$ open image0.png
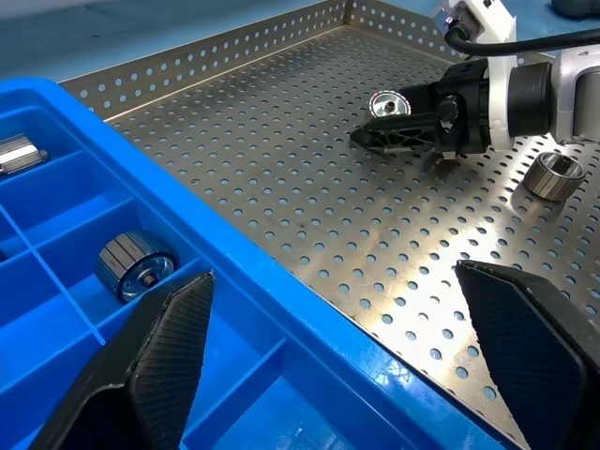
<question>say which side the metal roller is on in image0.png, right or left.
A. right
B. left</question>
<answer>A.</answer>
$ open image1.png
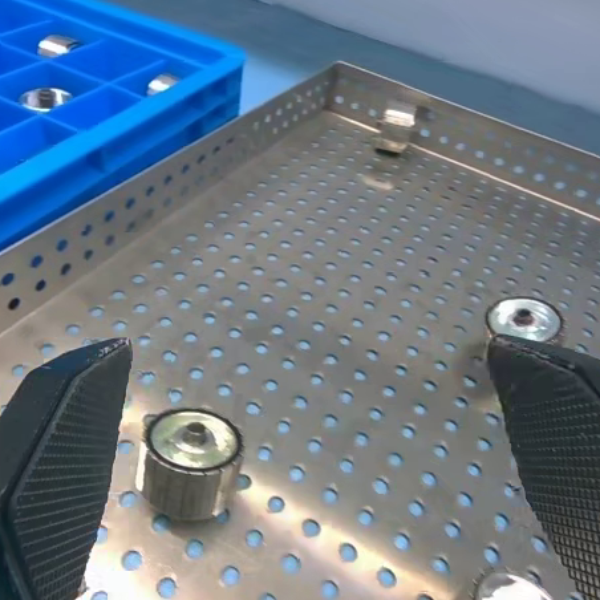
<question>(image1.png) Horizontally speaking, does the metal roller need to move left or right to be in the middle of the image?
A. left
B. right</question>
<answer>B.</answer>
